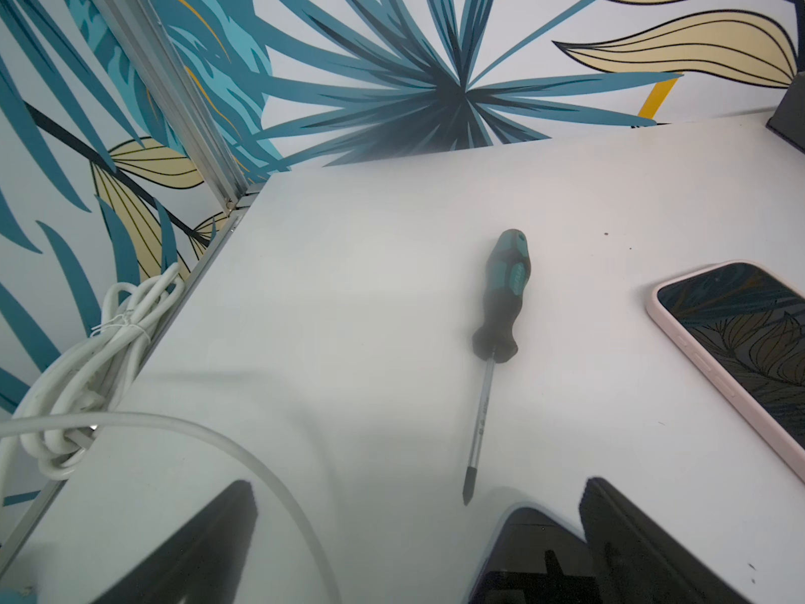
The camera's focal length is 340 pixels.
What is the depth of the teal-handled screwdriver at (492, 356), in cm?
20.3
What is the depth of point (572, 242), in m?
0.26
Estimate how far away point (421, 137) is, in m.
0.40
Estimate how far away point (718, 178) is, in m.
0.29
